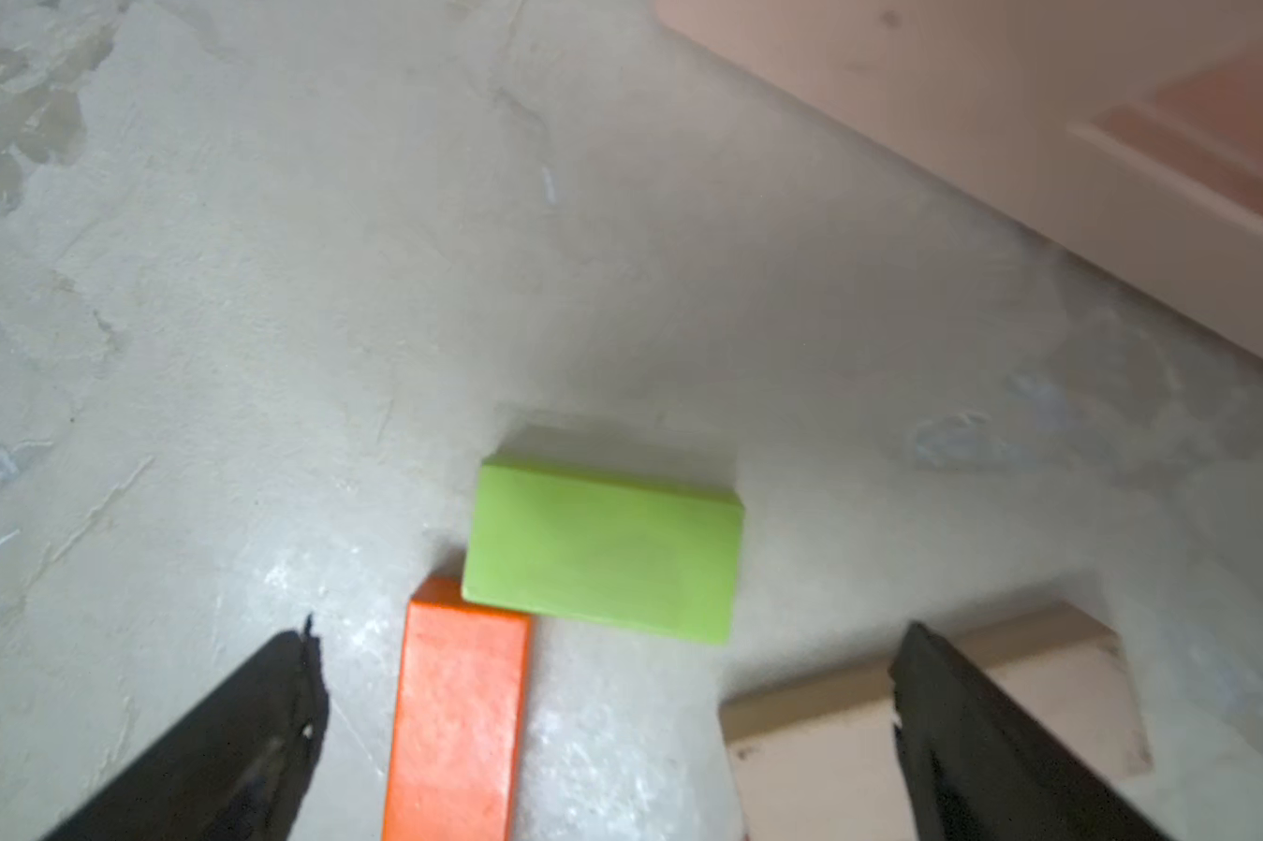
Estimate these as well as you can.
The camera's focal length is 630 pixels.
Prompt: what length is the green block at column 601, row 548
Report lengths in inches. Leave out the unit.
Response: 2.4

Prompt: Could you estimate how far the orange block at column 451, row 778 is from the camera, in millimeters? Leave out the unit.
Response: 147

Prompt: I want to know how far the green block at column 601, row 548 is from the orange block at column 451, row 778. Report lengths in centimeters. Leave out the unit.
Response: 6.2

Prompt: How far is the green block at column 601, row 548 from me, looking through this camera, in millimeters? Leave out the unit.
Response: 144

